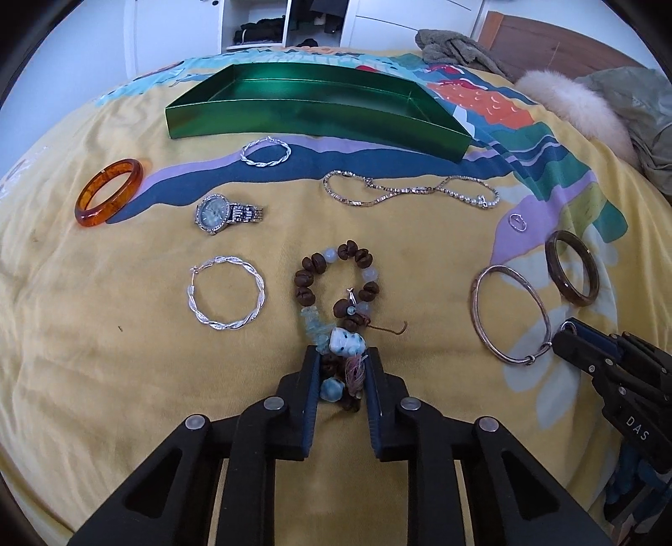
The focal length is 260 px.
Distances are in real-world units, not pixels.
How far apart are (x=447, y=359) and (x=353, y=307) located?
0.053m

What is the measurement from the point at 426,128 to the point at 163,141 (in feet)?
0.838

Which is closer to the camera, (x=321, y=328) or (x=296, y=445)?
(x=296, y=445)

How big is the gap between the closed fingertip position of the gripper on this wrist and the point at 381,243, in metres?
0.067

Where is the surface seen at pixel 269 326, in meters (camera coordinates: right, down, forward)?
(-0.033, 0.018, 0.114)

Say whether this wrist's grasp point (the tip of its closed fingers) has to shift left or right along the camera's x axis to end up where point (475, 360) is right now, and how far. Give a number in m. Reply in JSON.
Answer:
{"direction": "right", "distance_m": 0.069}

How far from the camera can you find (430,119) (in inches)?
10.95

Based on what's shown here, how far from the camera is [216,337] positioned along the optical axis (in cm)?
10.6

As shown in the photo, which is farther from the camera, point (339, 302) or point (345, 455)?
point (339, 302)

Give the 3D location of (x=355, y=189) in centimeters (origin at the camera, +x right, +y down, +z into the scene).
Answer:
(1.0, -6.8, 17.4)

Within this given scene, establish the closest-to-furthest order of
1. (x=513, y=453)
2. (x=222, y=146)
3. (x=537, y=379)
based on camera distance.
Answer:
(x=513, y=453) → (x=537, y=379) → (x=222, y=146)

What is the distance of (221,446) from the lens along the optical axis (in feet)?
0.203

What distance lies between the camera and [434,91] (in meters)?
0.328

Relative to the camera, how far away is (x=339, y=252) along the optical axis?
13.5 centimetres

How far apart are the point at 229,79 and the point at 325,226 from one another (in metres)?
0.347

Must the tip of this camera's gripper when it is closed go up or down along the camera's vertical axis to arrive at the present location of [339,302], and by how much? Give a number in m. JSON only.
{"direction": "up", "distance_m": 0.027}

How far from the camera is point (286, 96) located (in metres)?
0.260

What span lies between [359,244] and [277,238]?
0.151 feet

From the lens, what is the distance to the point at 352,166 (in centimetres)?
18.8

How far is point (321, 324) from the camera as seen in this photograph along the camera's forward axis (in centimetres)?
11.7

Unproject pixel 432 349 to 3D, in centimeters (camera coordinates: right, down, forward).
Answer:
(4.4, 3.1, 11.8)

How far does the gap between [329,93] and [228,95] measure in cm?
14.0

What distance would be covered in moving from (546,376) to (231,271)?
0.190m

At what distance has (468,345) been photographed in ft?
0.395

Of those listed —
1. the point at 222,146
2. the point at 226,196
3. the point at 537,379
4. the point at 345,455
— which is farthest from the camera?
the point at 222,146

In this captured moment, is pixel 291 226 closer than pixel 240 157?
Yes

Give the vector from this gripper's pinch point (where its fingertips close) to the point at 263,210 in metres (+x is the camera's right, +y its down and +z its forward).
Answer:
(-0.048, -0.081, 0.018)
